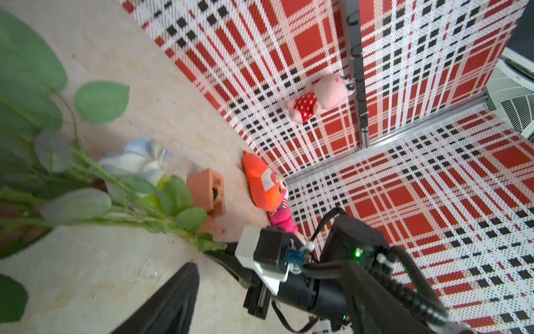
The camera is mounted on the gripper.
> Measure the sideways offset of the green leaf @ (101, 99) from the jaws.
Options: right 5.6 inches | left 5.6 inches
left 5.6 inches
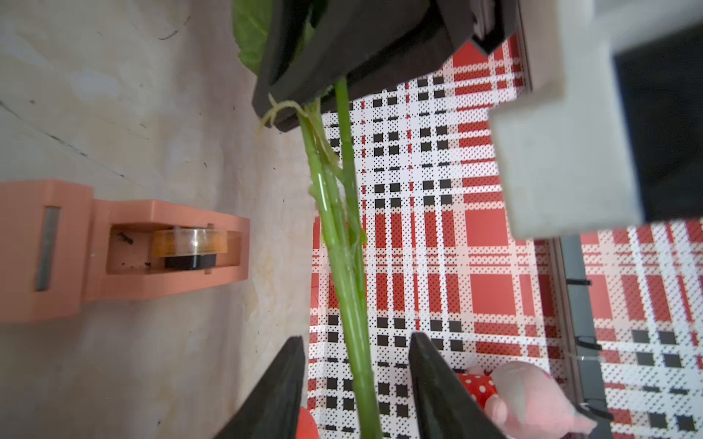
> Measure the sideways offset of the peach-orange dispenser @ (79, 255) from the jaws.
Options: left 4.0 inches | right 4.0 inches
left 4.0 inches
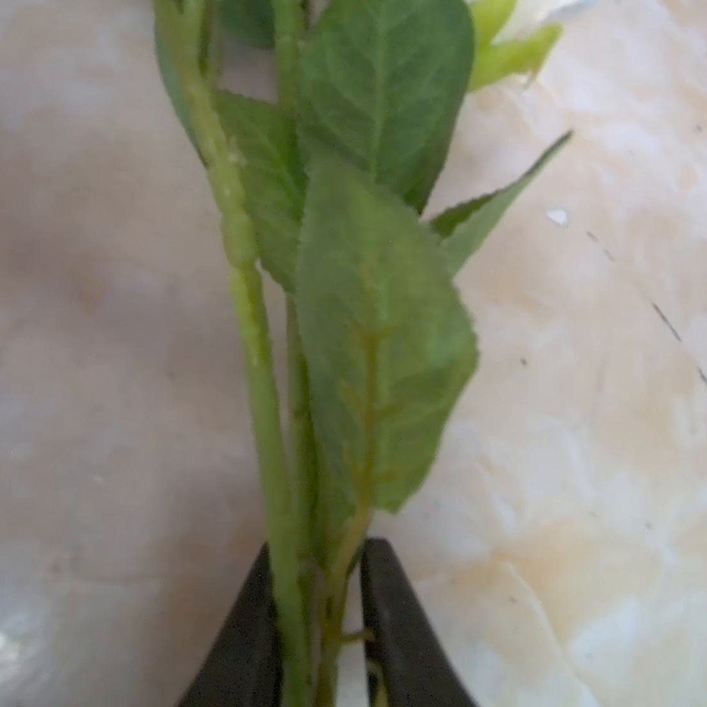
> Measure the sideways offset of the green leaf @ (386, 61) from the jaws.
Right 0.4 inches
